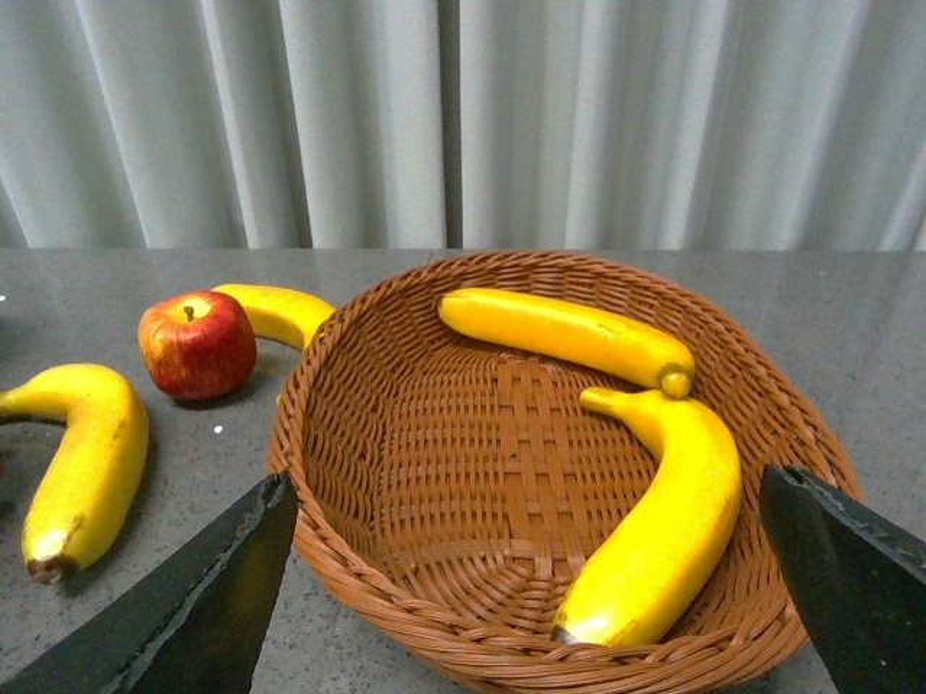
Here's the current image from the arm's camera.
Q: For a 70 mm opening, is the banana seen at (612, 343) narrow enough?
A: yes
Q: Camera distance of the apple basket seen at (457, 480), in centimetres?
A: 30.6 cm
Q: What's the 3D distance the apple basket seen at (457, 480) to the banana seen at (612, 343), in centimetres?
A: 13.1 cm
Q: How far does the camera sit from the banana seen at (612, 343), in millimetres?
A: 357 mm
